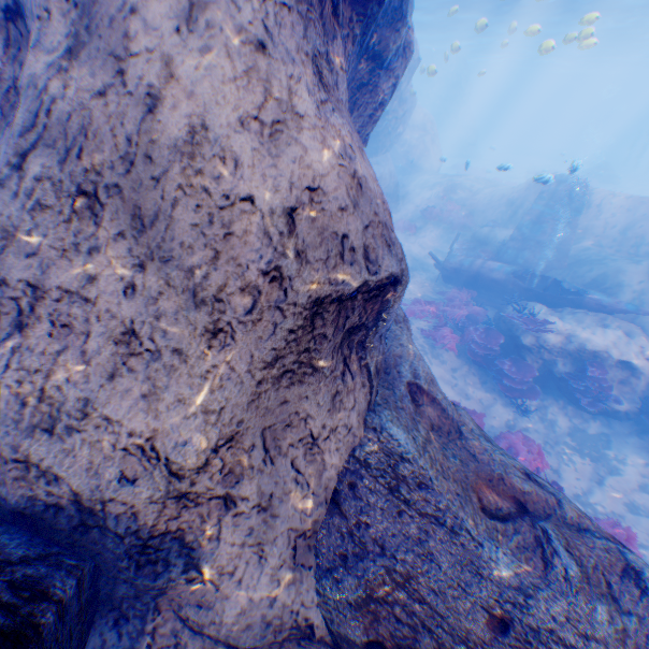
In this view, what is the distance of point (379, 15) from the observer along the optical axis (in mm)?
5008

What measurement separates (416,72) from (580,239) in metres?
46.2

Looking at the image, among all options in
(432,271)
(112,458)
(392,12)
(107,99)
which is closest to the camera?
(107,99)

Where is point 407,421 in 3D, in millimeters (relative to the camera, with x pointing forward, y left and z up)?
(3957, -955, -1118)

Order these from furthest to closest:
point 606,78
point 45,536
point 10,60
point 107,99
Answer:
point 606,78, point 10,60, point 45,536, point 107,99

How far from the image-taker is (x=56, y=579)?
7.64 ft

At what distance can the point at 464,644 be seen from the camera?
3.09m

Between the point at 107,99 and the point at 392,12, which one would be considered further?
the point at 392,12

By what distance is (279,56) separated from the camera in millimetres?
2871

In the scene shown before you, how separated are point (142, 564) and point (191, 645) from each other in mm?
1161

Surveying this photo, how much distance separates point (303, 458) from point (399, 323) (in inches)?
116

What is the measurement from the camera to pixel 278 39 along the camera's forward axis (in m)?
2.89

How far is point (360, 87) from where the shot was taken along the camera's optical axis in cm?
633

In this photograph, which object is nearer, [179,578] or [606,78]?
[179,578]

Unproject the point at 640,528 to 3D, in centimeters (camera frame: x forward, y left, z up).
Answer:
(829, -757, -488)

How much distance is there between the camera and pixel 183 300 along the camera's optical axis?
2800 millimetres

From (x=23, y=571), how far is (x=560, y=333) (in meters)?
13.1

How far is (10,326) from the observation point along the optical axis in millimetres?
2762

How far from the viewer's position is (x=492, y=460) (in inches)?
164

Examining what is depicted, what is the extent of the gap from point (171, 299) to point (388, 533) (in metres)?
2.99

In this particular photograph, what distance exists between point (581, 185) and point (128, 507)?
20.3 meters

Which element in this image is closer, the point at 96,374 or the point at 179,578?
the point at 96,374

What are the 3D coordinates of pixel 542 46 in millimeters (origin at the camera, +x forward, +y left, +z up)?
(15333, -9606, 12271)
